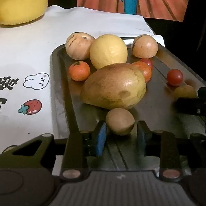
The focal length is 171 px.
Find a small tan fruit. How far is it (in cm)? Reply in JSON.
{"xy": [120, 121], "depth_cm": 15.1}
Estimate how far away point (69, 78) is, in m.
0.236
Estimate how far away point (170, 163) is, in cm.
6.8
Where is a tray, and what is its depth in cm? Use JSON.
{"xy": [65, 99], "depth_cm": 20.2}
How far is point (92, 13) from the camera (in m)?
0.520
